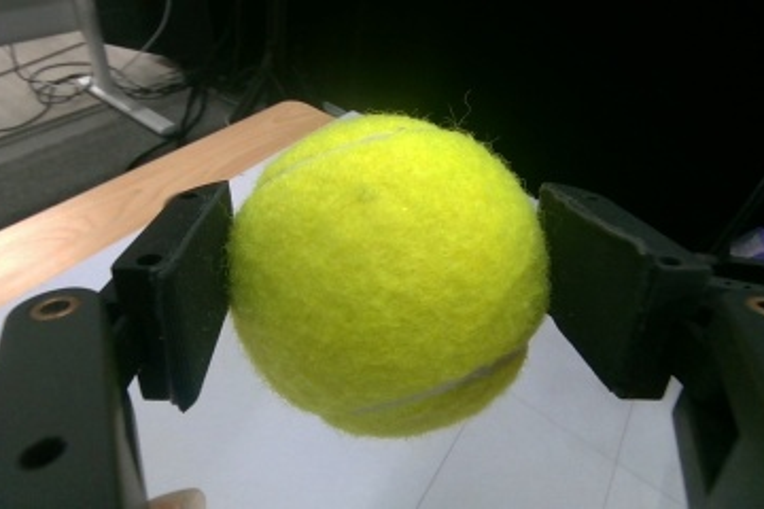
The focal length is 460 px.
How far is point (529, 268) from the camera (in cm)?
9.6
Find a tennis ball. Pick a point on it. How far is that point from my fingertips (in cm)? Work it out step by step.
Where the fingertips would meet: pixel (374, 234), depth ≈ 10.8 cm
Tennis ball: pixel (387, 247), depth ≈ 8.6 cm
Forward = object depth − fingertip depth = 8.6 − 10.8 = -2.2 cm
Right of the fingertips ≈ 0.1 cm
Down from the fingertips ≈ 0.3 cm
Straight-line distance = √(forward² + right² + down²) = √((-2.2)² + 0.1² + 0.3²) = 2.2 cm
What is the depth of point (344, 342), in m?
0.088
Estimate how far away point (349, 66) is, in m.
1.468
